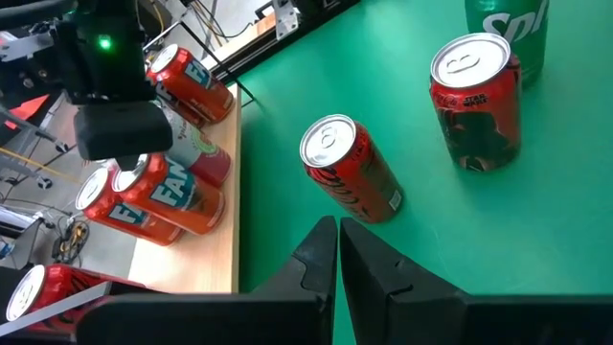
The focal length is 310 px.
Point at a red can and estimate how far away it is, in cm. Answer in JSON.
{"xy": [101, 204], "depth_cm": 34.3}
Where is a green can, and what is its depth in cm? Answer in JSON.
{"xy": [511, 18], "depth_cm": 25.9}
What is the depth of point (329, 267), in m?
0.068
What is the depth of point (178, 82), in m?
0.451
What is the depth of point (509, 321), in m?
0.035
